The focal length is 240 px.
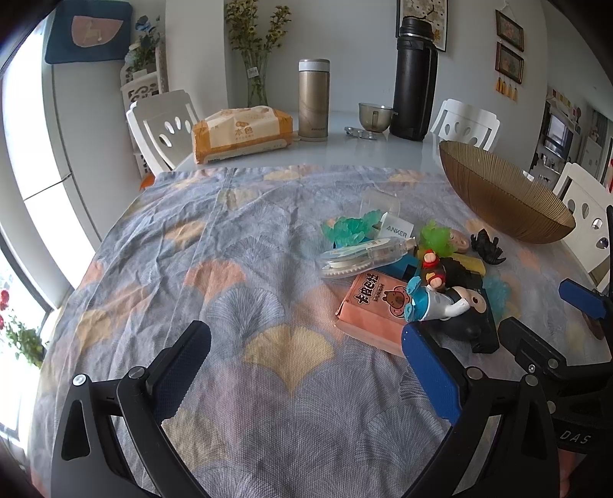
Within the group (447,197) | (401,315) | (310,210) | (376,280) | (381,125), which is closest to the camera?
(401,315)

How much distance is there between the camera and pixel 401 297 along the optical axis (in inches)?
5.95

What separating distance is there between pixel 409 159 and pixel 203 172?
400 mm

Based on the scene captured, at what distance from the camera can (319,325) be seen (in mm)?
156

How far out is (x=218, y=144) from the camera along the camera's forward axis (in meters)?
0.374

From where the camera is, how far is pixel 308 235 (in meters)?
0.229

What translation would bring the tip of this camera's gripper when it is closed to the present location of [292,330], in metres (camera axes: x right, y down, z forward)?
(-0.008, 0.015, 0.023)

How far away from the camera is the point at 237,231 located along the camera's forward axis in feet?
0.762

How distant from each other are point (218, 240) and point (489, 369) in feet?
0.866

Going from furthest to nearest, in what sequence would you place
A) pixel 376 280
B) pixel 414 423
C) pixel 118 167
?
pixel 118 167, pixel 376 280, pixel 414 423

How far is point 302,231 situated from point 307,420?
0.171 m

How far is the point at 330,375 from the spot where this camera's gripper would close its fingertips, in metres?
0.042

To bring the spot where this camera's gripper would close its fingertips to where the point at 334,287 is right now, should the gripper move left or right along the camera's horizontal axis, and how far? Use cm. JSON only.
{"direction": "right", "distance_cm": 2.4}

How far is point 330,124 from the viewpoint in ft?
2.125

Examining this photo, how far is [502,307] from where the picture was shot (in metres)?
0.147

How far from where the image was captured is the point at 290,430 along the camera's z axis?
104mm

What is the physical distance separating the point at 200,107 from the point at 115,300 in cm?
83.4

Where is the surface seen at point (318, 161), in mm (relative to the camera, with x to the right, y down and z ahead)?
(25, -161, 382)

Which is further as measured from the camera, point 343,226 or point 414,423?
point 343,226

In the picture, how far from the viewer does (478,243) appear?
0.210 m

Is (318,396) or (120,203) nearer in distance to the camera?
(318,396)

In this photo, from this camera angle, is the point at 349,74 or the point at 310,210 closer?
the point at 310,210

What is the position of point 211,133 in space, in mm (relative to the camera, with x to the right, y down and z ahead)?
(-167, -220, 360)

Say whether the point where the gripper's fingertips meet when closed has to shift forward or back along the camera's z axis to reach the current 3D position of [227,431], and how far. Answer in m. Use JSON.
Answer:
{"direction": "back", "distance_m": 0.030}

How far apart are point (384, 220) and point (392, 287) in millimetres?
70

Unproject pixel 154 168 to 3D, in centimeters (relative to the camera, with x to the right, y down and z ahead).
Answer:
(-37.2, -21.9, 47.3)

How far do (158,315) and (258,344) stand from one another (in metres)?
0.086
